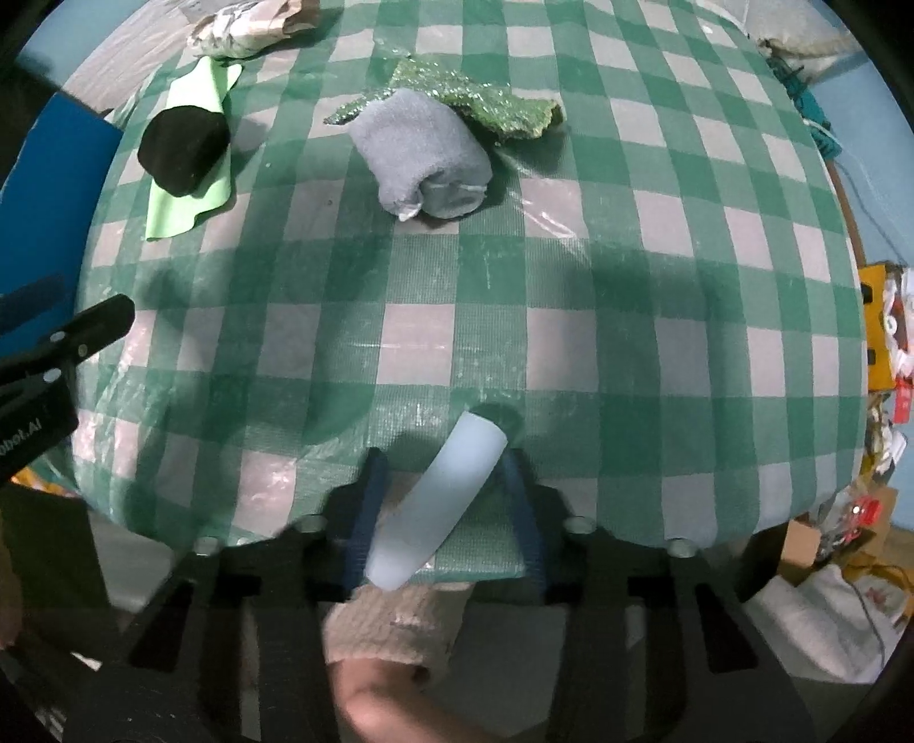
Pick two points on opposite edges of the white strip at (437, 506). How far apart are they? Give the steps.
Physical span ≈ 1.9 cm
Endpoints: (412, 488), (458, 522)
Span in the image = √((458 − 412)² + (522 − 488)²) = 57 px
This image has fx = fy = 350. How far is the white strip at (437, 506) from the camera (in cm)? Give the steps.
Distance = focal length × physical span ÷ span in the image = 350 × 1.9 ÷ 57 = 11.7 cm
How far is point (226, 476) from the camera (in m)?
0.138
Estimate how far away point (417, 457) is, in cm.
13.3
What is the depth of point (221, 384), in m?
0.151
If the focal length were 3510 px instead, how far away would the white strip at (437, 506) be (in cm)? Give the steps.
Distance = focal length × physical span ÷ span in the image = 3510 × 1.9 ÷ 57 = 117.0 cm
